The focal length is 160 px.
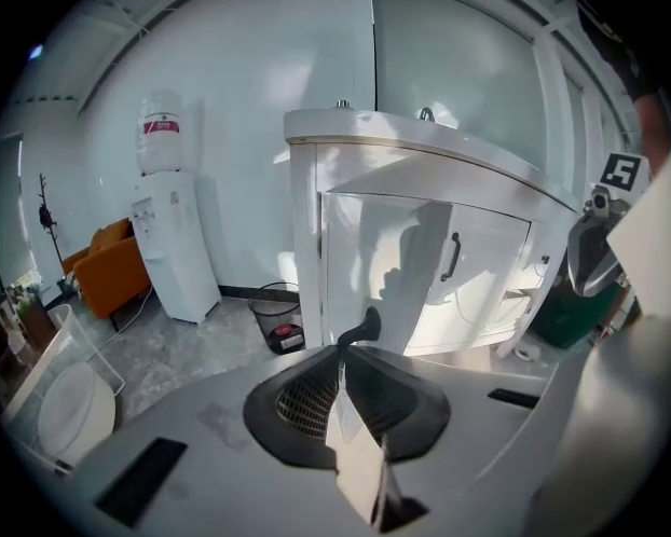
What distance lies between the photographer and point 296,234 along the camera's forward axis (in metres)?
0.333

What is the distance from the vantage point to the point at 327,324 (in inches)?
17.43

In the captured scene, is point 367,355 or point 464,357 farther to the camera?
point 464,357

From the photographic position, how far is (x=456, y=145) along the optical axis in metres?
0.215

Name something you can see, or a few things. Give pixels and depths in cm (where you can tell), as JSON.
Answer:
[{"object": "armchair", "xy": [106, 275]}, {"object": "waste bin", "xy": [277, 320], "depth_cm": 58.9}, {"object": "water dispenser", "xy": [170, 241]}, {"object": "sink cabinet", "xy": [310, 251], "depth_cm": 34.9}, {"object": "handle", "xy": [371, 325]}]

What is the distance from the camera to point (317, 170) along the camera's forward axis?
0.906 feet

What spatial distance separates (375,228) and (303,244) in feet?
0.509

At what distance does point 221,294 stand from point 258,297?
0.305 meters

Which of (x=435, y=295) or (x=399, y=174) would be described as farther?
(x=435, y=295)

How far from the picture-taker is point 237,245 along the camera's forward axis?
853 millimetres

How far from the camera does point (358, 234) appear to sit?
0.329 meters

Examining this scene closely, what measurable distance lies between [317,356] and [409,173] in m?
0.333

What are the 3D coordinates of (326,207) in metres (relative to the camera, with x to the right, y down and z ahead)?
(-0.018, -0.119, 0.307)

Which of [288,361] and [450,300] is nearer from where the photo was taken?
[288,361]

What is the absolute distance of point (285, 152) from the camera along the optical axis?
64.5cm

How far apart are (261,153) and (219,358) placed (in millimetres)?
991

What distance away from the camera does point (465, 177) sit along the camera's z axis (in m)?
0.260

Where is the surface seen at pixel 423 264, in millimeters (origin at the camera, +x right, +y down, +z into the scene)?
(206, -9, 354)
